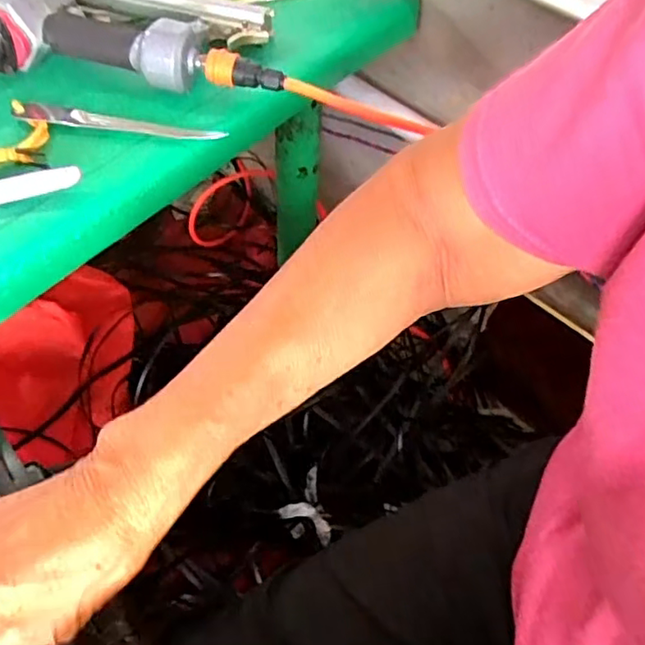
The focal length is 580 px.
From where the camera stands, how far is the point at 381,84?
2.302ft

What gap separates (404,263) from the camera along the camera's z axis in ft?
0.977

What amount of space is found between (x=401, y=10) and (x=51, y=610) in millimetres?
614

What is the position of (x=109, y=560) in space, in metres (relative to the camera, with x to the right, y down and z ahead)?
(-0.087, 0.097, 0.234)

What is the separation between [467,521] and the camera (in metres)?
0.434

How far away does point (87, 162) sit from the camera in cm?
44.1

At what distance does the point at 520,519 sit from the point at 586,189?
28.1cm

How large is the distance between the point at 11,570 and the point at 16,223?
0.261 metres

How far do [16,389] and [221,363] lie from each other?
0.520 metres

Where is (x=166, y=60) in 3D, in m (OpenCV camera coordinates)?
(-0.129, -0.216, 0.476)

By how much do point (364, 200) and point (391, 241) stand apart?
0.029 metres

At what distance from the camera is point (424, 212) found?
0.295 meters

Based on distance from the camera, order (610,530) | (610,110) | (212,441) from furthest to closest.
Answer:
(610,530)
(212,441)
(610,110)

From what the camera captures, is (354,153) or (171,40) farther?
(354,153)

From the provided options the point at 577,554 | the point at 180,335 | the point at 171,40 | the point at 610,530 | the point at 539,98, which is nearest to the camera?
the point at 539,98

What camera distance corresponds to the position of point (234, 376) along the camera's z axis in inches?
10.60

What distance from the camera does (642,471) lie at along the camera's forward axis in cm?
25.0

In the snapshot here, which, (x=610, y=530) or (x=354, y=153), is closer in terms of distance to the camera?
(x=610, y=530)

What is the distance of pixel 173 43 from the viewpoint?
471mm

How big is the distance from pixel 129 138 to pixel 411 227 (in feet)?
0.890

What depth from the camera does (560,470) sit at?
40.1 centimetres

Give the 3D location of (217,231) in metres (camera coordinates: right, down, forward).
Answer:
(-0.187, -0.160, 1.026)

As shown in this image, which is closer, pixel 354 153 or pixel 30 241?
pixel 30 241
